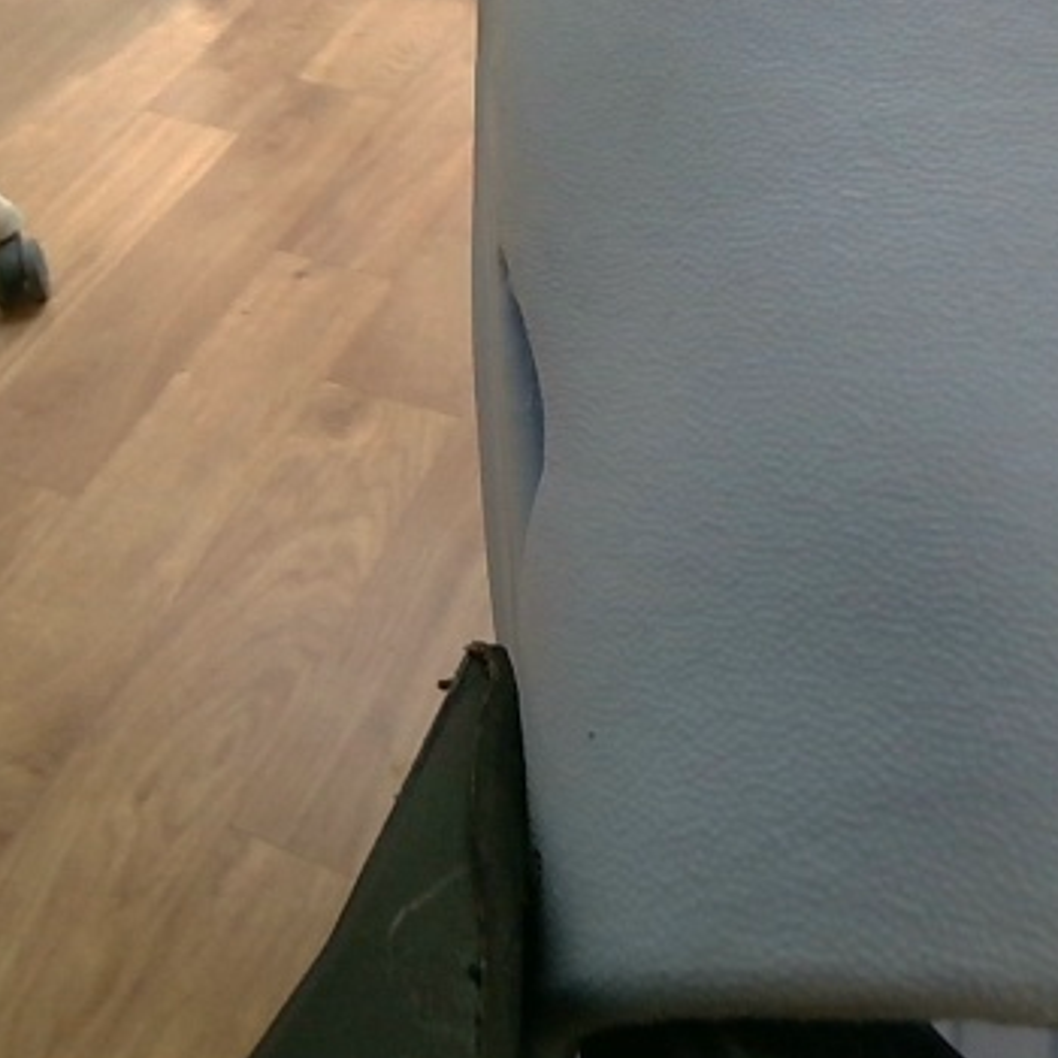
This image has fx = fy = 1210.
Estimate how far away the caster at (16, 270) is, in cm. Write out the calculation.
Physical size ≈ 5.9 cm
Opposite edges: (7, 240), (28, 312)
Apparent size = √((28 − 7)² + (312 − 240)²) = 75 px
Distance from the camera = focal length × physical size ÷ apparent size = 1210 × 5.9 ÷ 75 = 95.2 cm
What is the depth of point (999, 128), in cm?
7.2
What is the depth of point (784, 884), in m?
0.061
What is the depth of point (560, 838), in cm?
7.0
